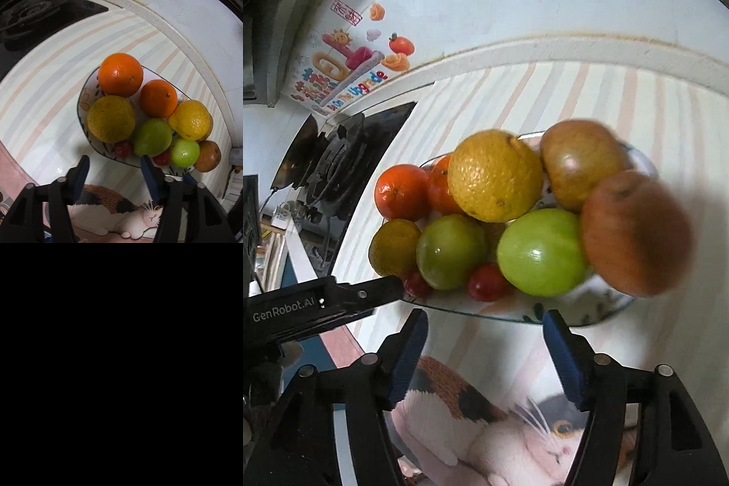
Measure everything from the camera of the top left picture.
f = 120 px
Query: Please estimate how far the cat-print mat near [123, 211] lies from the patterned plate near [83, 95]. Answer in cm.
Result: 21.0
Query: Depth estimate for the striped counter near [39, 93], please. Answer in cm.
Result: 14.6
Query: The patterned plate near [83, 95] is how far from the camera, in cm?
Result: 14.3
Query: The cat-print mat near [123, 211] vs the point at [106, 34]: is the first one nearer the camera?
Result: Yep.
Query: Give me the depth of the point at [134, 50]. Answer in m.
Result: 0.211
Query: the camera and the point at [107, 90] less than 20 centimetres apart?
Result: Yep.
